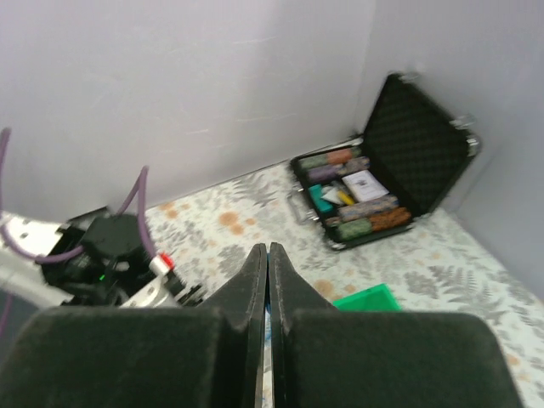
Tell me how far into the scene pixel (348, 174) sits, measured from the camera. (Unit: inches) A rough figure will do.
34
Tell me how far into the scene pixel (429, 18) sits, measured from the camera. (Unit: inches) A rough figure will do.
27
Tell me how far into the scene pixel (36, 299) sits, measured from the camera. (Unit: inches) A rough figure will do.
20
